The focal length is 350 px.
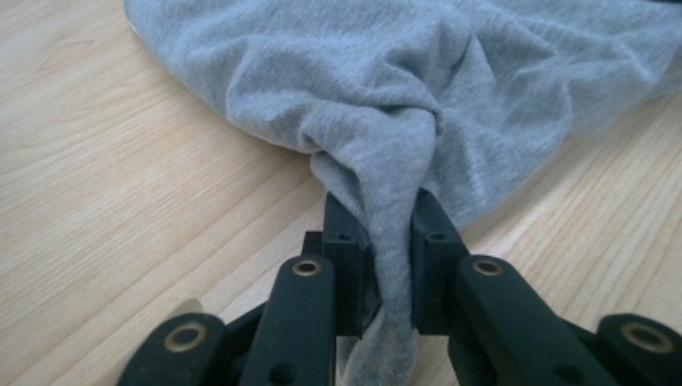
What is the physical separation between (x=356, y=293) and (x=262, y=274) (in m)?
0.055

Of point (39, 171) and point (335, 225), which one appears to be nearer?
point (335, 225)

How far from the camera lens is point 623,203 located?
119mm

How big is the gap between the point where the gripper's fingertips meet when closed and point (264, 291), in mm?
45

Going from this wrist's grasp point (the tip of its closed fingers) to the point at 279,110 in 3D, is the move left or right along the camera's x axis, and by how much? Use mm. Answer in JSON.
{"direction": "left", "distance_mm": 27}

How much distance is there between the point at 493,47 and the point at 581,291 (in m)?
0.081

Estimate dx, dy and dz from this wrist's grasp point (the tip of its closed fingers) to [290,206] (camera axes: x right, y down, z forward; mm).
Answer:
(-29, -2, 20)

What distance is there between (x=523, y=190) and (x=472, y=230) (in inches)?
1.49

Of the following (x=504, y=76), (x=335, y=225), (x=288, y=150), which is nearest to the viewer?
(x=335, y=225)

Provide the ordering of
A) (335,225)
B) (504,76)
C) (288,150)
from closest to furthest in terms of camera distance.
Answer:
1. (335,225)
2. (504,76)
3. (288,150)

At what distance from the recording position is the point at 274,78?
4.03 inches

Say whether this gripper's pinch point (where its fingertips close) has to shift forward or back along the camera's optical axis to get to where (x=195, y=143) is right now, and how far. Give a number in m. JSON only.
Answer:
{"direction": "forward", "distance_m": 0.040}

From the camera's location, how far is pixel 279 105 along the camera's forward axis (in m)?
0.097

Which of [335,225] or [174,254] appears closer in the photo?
[335,225]

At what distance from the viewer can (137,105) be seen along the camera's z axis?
0.557 feet

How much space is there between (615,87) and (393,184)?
0.240 feet

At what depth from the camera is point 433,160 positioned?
0.100 m

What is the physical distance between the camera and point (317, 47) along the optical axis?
0.102m

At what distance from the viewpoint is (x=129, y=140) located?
159 millimetres

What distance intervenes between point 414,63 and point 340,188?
1.66 inches

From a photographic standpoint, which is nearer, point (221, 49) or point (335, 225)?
point (335, 225)

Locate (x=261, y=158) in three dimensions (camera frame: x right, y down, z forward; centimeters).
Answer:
(-3.4, -1.4, 14.6)

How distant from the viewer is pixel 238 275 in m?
0.123

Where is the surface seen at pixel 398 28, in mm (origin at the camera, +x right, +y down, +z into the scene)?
(17, -49, 103)

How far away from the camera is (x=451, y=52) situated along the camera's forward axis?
107 millimetres

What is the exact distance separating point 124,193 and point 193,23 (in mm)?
75

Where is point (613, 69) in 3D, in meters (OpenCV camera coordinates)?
(0.076, -0.035, 0.097)
